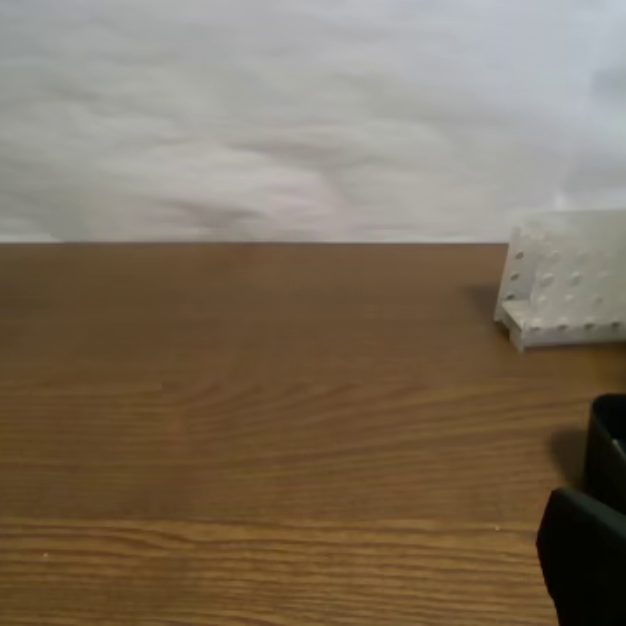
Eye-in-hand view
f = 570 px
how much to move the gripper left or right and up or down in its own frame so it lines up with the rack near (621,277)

right by 25.2 centimetres, then down by 9.0 centimetres

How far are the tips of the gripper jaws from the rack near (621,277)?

approx 43.1 centimetres

